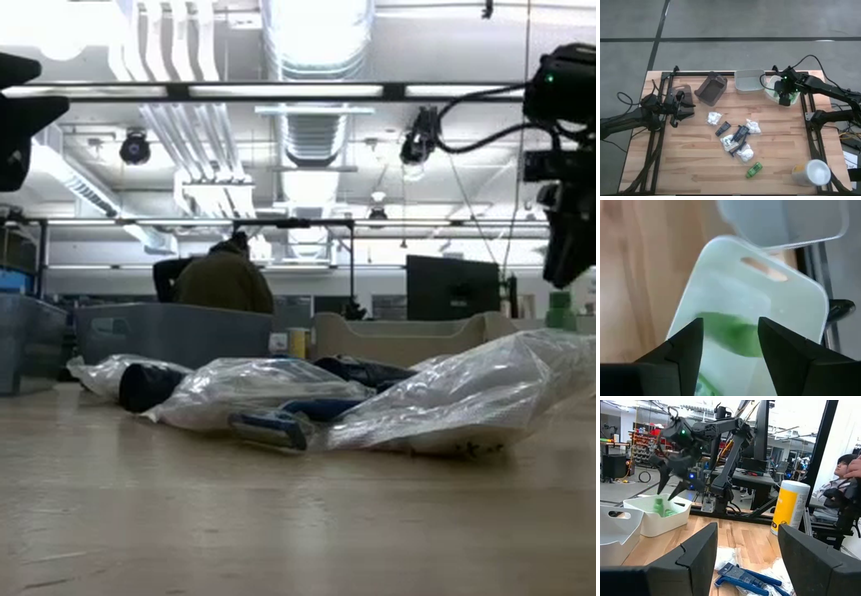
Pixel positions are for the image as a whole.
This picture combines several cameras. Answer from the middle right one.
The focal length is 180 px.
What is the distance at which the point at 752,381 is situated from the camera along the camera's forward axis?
0.24 m

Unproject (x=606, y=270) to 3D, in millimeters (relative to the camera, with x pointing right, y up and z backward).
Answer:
(-130, 28, -175)

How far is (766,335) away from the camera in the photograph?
94mm

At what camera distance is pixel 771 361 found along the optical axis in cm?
9.0

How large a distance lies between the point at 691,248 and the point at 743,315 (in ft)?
0.36

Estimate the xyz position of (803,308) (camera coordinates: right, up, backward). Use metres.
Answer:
(0.080, -0.011, -0.201)

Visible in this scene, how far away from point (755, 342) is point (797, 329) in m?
0.09

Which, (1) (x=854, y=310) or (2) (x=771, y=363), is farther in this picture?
(1) (x=854, y=310)

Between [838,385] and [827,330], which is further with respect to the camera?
[827,330]

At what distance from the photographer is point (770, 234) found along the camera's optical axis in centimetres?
25.7

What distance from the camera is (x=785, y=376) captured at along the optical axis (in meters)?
0.08

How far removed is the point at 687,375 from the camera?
69 mm

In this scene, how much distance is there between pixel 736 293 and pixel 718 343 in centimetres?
6.8

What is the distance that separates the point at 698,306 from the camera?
212 mm

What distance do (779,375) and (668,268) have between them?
0.17 meters

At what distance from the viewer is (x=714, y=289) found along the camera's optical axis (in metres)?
0.22

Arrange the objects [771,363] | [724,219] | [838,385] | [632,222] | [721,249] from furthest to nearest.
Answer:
[724,219] > [632,222] > [721,249] > [771,363] > [838,385]
